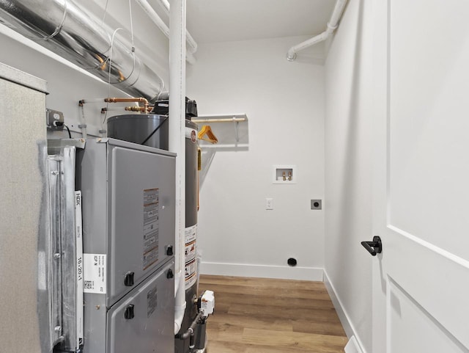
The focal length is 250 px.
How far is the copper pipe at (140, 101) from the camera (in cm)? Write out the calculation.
Edge pixels: (103, 101), (149, 105)
Physical size: about 30.1 cm
Size in pixels = sqrt((149 - 103)^2 + (105 - 101)^2) = 46 px
Depth = focal length * physical size / size in pixels = 250 * 30.1 / 46 = 163.6 cm
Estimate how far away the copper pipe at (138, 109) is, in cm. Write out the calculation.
Edge pixels: (124, 108), (151, 110)
Physical size: about 18.2 cm
Size in pixels = sqrt((151 - 124)^2 + (110 - 108)^2) = 27 px
Depth = focal length * physical size / size in pixels = 250 * 18.2 / 27 = 168.5 cm
